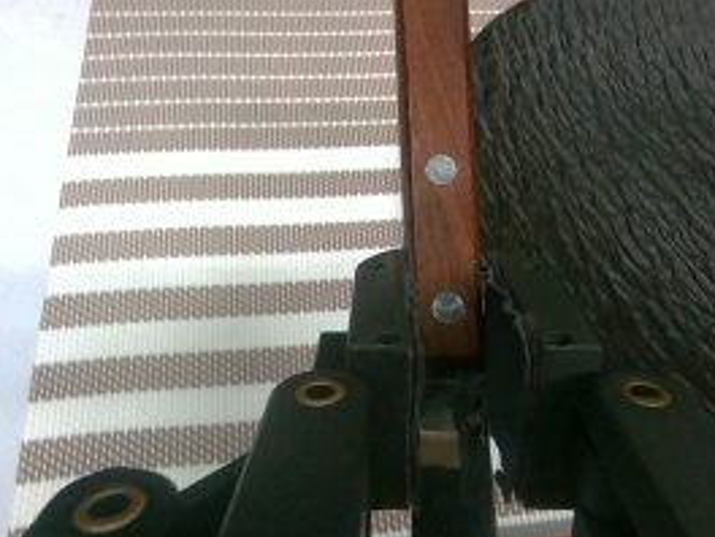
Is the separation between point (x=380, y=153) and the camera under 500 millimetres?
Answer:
Yes.
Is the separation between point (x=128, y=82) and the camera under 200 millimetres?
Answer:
No.
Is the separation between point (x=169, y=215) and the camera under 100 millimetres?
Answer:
No.
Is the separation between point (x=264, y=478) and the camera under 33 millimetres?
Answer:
No.
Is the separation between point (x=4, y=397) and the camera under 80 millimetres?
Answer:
No.
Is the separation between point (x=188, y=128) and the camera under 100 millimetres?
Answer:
No.
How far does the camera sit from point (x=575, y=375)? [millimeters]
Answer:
73 millimetres.
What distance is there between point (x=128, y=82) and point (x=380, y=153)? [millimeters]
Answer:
103 millimetres.
